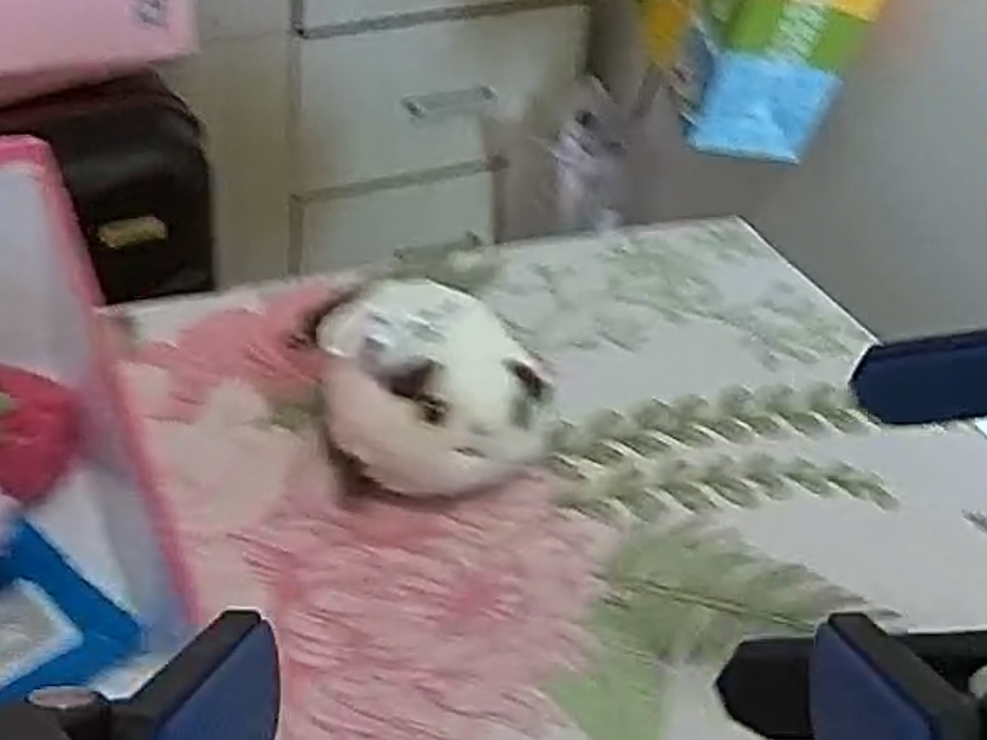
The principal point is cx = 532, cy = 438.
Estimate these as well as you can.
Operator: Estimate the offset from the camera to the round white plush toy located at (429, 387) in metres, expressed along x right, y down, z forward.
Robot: (-0.034, 0.015, 0.429)
